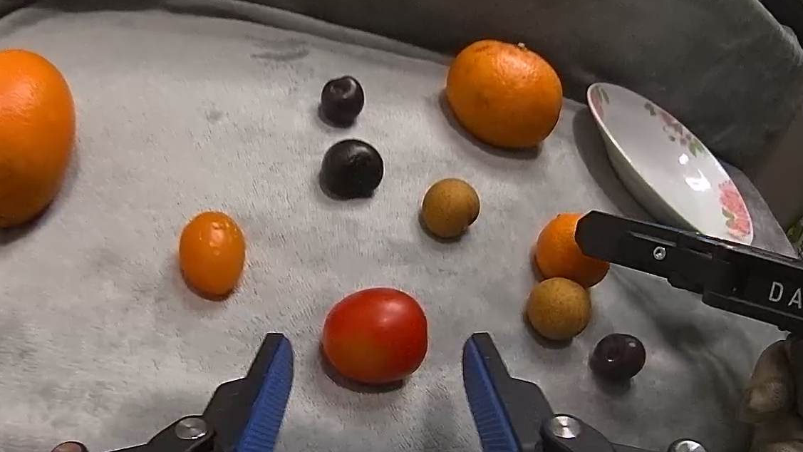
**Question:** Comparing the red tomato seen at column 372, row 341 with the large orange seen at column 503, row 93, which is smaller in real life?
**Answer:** red tomato

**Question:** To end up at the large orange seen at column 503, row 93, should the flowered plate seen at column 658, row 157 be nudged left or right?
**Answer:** left

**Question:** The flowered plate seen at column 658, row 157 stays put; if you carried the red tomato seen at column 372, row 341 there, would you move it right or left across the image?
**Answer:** right

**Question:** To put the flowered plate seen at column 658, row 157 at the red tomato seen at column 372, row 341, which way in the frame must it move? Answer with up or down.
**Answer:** down

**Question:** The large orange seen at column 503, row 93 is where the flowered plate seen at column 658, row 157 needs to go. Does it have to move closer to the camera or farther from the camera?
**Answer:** closer

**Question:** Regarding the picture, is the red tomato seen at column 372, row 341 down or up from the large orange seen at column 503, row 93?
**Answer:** down

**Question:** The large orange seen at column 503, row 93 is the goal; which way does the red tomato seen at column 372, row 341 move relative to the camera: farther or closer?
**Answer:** farther

